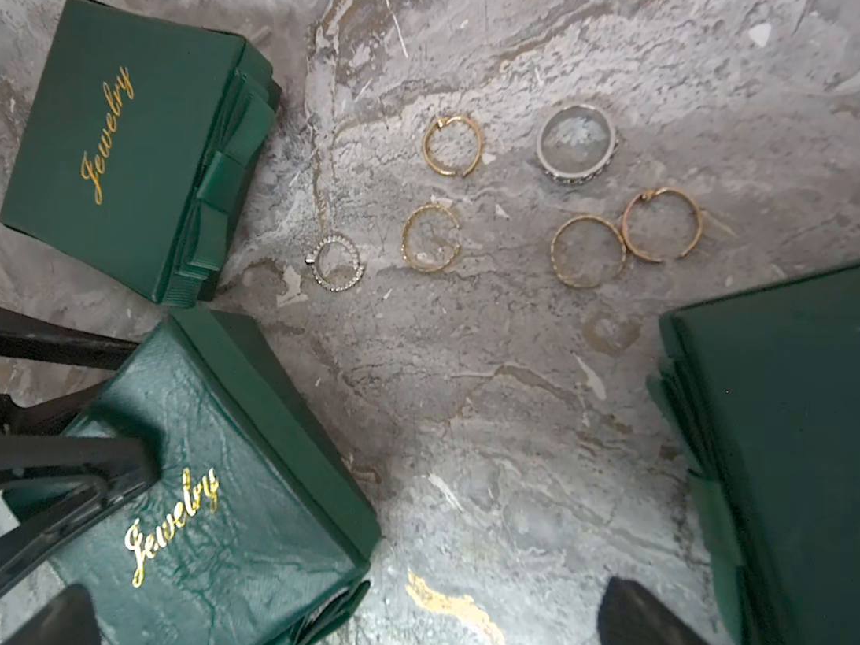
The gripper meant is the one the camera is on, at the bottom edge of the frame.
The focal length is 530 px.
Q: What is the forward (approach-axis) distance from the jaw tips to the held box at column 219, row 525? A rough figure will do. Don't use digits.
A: two inches
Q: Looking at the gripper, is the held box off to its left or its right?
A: left
